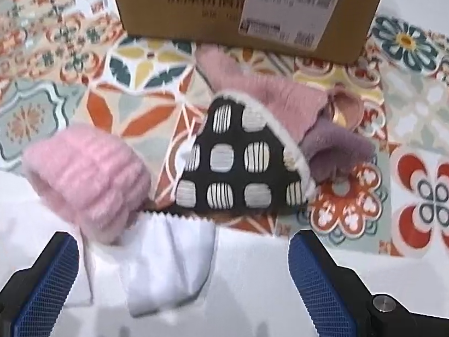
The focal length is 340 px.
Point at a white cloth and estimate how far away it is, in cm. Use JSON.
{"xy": [167, 271], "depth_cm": 19.2}
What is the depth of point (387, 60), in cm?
29.6
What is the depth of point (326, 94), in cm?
20.5
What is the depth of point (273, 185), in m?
0.19
